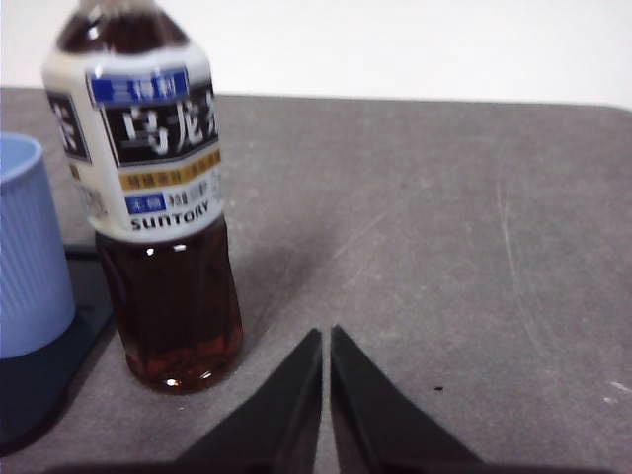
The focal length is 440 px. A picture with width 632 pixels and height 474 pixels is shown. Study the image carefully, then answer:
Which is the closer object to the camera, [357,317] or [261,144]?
[357,317]

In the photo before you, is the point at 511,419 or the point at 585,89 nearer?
the point at 511,419

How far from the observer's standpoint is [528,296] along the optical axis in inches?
12.44

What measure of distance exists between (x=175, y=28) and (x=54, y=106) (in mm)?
55

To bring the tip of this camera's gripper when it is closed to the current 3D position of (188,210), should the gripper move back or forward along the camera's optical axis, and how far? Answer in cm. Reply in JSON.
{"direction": "forward", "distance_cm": 7.4}

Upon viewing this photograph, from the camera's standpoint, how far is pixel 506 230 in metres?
0.386

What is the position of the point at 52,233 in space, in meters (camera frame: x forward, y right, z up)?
(0.244, -0.148, 0.001)

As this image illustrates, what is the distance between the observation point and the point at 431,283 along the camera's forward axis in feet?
1.067

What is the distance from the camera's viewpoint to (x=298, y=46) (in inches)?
25.57

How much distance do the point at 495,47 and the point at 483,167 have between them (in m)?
0.253

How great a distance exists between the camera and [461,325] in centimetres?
29.1

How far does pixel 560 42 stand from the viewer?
63.3 centimetres

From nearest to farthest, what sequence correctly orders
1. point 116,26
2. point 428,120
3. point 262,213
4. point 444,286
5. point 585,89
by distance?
point 116,26
point 444,286
point 262,213
point 428,120
point 585,89

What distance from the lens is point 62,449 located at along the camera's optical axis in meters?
0.215

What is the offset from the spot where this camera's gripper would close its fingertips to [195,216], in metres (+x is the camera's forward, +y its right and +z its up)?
(0.078, -0.059, 0.038)

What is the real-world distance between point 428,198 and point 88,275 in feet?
0.974

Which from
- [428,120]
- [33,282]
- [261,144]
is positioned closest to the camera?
[33,282]

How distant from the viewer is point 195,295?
220 millimetres

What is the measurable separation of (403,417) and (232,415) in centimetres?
3.0

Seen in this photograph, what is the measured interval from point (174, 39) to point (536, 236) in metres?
0.325

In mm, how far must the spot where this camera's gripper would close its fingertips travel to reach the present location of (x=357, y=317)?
174

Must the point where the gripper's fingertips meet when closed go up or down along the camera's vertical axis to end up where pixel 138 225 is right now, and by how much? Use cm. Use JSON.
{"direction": "up", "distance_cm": 3.4}

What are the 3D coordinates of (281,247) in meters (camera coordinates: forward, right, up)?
(0.358, -0.034, -0.009)

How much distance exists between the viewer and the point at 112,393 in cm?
24.2

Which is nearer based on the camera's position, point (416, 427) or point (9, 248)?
point (416, 427)

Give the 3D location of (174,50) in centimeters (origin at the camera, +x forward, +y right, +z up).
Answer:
(17.0, -5.7, 7.0)

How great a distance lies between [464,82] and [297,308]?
516 millimetres
